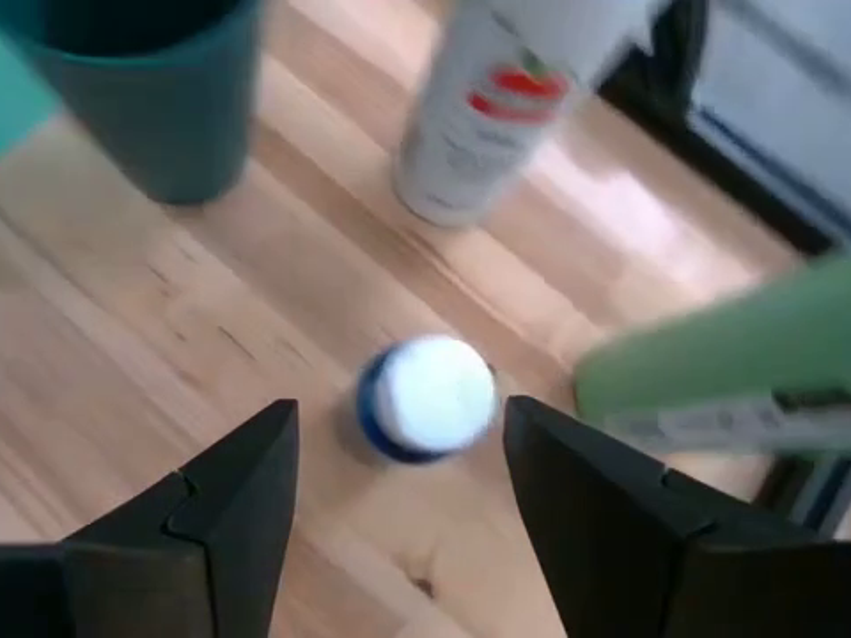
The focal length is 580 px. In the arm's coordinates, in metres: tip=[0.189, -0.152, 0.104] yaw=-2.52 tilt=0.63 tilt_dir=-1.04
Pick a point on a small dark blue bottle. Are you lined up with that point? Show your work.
Small dark blue bottle: pixel (426, 399)
Going straight down, the gripper lands at: (393, 430)
Error right in the picture ≈ 0.007 m
Error up in the picture ≈ 0.007 m
Picture right, in the arm's axes = (cos(yaw), sin(yaw)) = (cos(-2.52), sin(-2.52)) = (-0.813, -0.582)
Picture up, in the arm's axes = (-sin(yaw), cos(yaw)) = (0.582, -0.813)
Move = error right × picture right + error up × picture up = 0.007 × (-0.813, -0.582) + 0.007 × (0.582, -0.813) = (-0.002, -0.010) m
Goal = tip + move = (0.189, -0.152) + (-0.002, -0.010) = (0.187, -0.162) m
Length of the move = √((-0.002)² + (-0.010)²) = 0.010 m
Lined up (within 0.02 m)? 0.010 < 0.02, so yes
